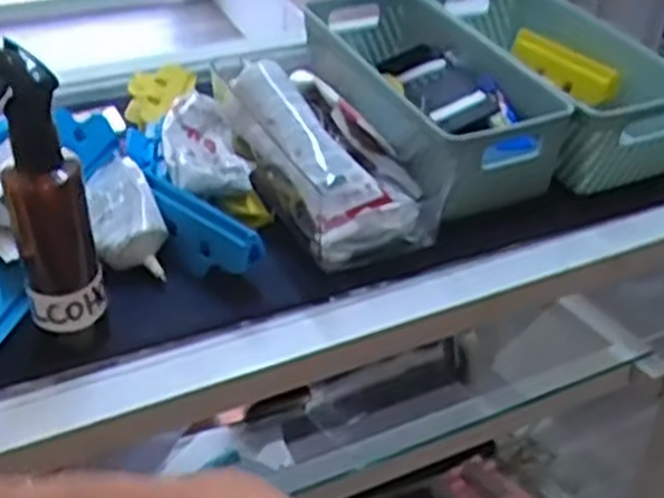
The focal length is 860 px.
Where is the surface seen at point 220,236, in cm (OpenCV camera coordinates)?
(-6.5, -0.7, 50.2)

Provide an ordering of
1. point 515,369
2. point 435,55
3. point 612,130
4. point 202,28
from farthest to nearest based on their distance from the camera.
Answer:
point 202,28 → point 515,369 → point 435,55 → point 612,130

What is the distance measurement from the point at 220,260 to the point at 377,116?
14.8 cm

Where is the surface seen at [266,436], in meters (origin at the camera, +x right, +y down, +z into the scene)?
(-0.077, 0.218, 1.007)

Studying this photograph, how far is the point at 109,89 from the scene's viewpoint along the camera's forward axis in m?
0.683

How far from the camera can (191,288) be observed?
1.691 feet

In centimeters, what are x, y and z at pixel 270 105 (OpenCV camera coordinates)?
(-3.9, -9.2, 55.3)

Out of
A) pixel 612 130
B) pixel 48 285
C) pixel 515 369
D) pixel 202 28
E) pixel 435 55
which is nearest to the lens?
pixel 48 285

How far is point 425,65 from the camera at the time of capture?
0.642 meters

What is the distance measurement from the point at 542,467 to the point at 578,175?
1.611 ft

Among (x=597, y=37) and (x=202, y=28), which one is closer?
(x=597, y=37)

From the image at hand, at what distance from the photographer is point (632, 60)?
636 mm

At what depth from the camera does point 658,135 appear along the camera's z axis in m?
0.597

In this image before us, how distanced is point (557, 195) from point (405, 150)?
0.115 m

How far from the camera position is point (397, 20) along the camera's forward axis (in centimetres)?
69.6

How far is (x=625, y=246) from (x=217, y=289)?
27.8 cm

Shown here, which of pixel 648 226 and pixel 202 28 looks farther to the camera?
pixel 202 28

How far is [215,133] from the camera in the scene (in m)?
0.582

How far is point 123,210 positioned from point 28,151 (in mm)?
110

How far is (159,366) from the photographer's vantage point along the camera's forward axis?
47.7 centimetres

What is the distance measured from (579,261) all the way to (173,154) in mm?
270

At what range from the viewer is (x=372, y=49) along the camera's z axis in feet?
2.352
